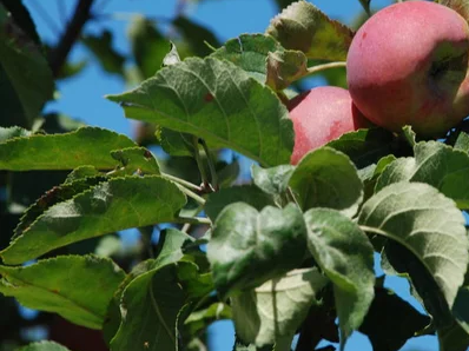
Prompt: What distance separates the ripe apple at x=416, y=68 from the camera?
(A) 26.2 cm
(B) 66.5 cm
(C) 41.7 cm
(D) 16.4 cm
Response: (B)

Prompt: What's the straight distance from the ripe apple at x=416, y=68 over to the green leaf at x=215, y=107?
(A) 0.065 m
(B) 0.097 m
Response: (B)

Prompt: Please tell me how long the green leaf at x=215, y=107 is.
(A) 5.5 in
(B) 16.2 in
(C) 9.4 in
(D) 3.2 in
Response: (D)

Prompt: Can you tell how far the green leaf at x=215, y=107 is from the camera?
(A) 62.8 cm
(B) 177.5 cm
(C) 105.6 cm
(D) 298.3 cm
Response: (A)

